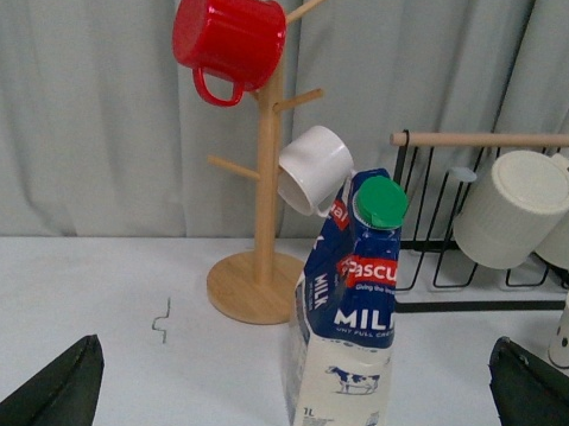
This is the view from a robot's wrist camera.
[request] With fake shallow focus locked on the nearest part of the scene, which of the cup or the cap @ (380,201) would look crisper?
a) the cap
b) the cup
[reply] a)
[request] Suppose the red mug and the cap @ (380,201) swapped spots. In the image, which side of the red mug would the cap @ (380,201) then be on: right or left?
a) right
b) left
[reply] b)
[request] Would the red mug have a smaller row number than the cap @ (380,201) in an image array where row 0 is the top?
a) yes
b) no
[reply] a)
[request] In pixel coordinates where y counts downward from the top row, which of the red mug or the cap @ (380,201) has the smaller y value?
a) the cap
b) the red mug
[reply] b)
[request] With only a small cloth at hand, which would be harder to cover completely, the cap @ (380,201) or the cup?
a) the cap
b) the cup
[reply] b)
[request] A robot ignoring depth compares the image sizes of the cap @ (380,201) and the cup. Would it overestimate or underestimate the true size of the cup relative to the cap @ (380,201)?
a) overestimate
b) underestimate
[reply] b)
